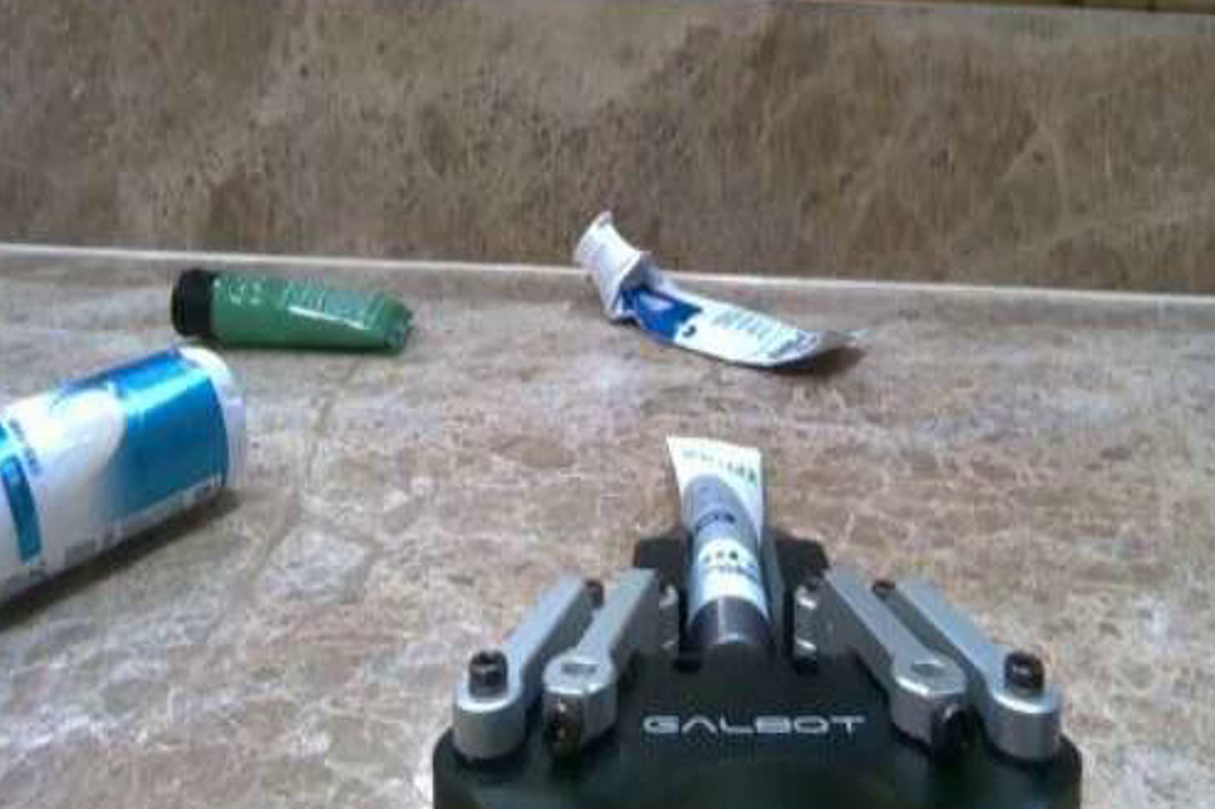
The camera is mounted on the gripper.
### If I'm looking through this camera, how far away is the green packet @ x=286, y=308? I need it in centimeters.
35.3 centimeters

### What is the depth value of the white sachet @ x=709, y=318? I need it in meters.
0.394 meters

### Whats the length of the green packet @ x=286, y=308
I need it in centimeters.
10.2 centimeters

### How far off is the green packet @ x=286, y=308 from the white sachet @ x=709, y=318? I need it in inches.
7.6 inches

